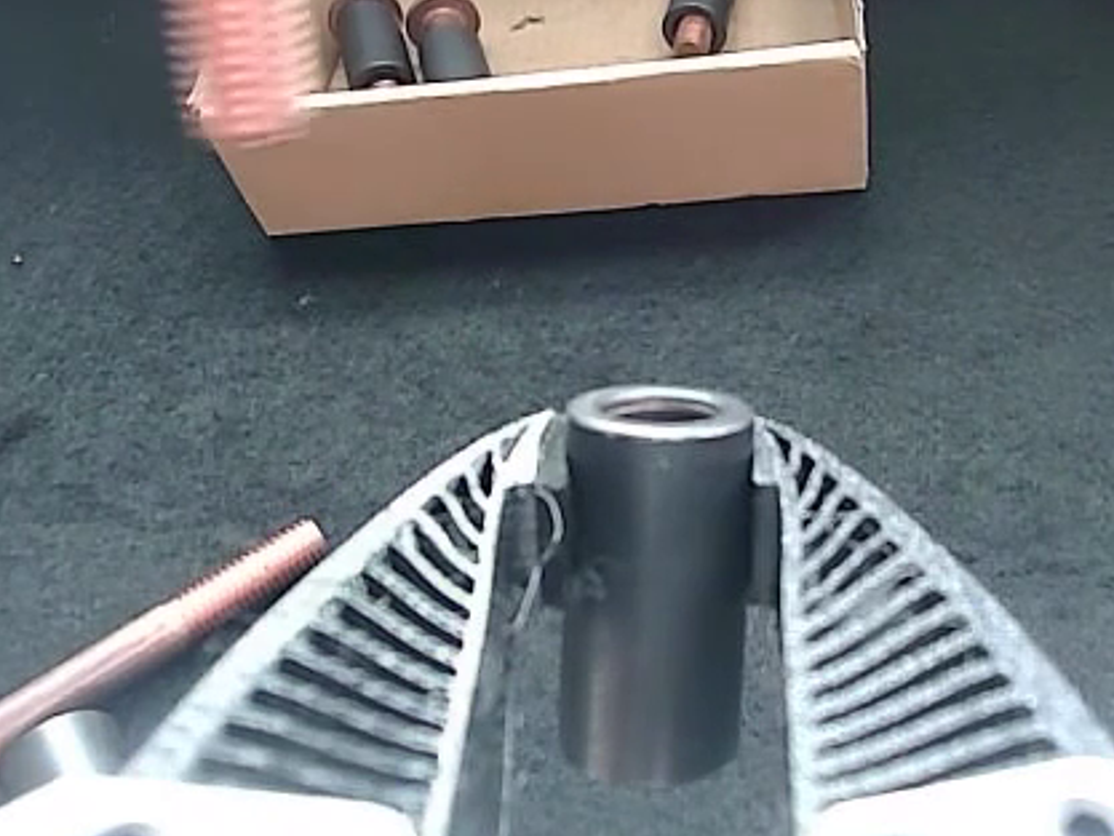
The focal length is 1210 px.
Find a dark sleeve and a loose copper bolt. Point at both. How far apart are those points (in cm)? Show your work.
Dark sleeve: at (655, 591), depth ≈ 11.5 cm
Loose copper bolt: at (145, 634), depth ≈ 22.7 cm
Difference across the image ≈ 10.5 cm
Depth difference = 22.7 − 11.5 = 11.2 cm
Total distance = √(difference across the image² + depth difference²) = √(10.5² + 11.2²) = 15.4 cm
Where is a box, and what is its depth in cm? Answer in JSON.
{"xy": [562, 148], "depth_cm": 28.5}
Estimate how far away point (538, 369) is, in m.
0.278
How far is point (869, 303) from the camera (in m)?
0.285
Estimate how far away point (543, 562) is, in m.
0.115
